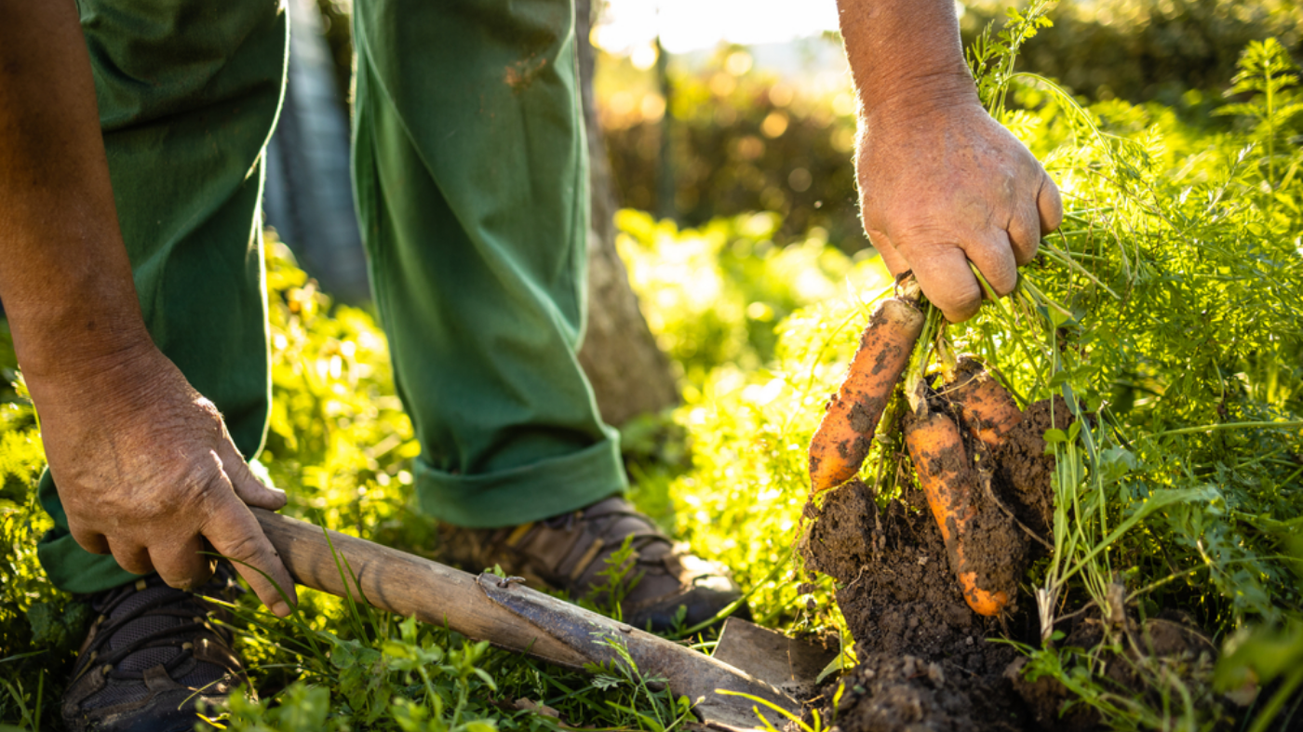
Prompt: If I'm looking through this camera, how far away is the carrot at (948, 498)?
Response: The range from the camera to the carrot at (948, 498) is 448mm.

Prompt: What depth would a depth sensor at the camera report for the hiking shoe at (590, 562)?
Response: The hiking shoe at (590, 562) has a depth from the camera of 638mm.

